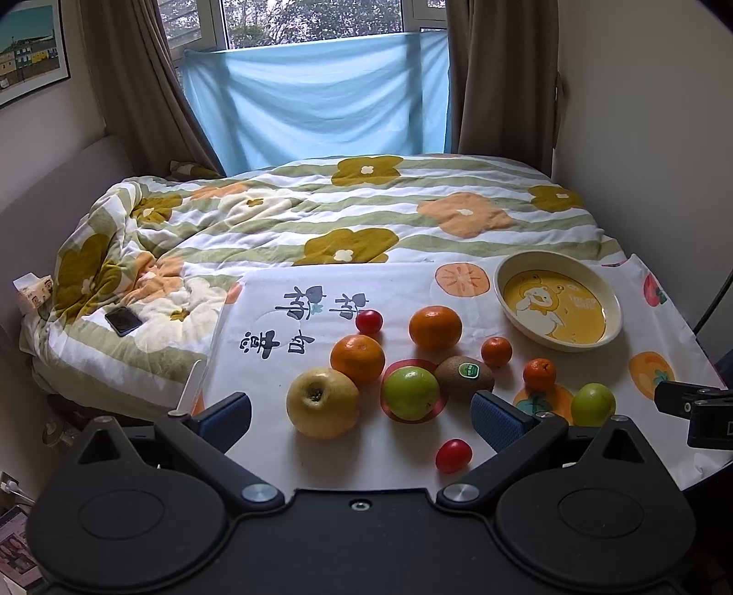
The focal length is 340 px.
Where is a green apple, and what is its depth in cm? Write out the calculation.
Location: (411, 391)
Endpoints: (391, 411), (430, 372)
Span in the image = √((430 - 391)² + (411 - 372)²) = 55 px
Real span ≈ 5.3 cm
Distance from the camera = focal length × real span / span in the image = 340 × 5.3 / 55 = 32.8 cm
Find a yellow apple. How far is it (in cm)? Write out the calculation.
Location: (321, 401)
Endpoints: (286, 403), (358, 403)
Span in the image = 358 - 286 = 72 px
Real span ≈ 6.8 cm
Distance from the camera = focal length × real span / span in the image = 340 × 6.8 / 72 = 32.1 cm
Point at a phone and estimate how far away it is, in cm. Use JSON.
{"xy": [123, 319], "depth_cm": 76.6}
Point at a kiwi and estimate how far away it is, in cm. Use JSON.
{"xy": [462, 375], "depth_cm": 33.1}
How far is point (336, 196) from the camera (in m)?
1.117
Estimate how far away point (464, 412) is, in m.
0.338
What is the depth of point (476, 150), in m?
1.421
